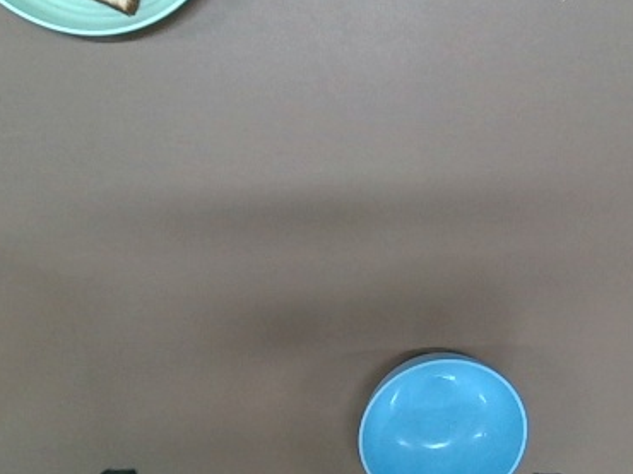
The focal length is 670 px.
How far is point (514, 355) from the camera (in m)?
0.566
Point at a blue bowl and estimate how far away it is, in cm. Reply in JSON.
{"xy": [445, 421], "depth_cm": 56.5}
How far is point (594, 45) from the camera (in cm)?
51.0
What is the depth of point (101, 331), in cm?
54.2
